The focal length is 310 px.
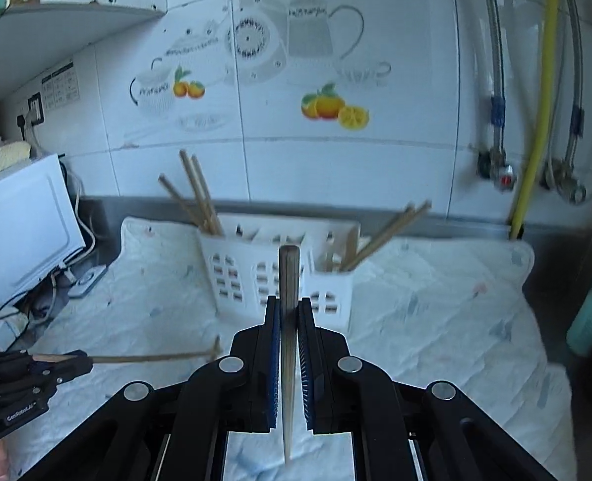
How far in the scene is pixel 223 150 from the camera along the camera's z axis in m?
0.489

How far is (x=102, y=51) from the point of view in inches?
17.17

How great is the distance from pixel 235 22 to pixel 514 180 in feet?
1.504

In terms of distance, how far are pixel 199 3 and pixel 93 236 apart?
0.593m

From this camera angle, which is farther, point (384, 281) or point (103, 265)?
point (103, 265)

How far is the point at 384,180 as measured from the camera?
1.461 feet

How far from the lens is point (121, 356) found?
13.95 inches

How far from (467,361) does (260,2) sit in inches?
22.68

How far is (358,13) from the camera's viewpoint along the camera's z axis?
1.079 ft

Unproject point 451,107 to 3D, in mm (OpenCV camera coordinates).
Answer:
(223, -185, 362)

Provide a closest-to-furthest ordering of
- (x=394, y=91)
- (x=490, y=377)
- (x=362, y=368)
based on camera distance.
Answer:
(x=362, y=368)
(x=490, y=377)
(x=394, y=91)

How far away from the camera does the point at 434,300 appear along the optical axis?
1.429 feet

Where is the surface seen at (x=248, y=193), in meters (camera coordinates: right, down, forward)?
(-0.082, -0.081, 0.519)

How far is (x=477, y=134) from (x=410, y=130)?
105 millimetres

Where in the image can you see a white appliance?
(18,230)

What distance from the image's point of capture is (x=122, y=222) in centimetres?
62.4

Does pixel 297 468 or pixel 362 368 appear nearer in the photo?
pixel 362 368

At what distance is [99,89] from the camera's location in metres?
0.482
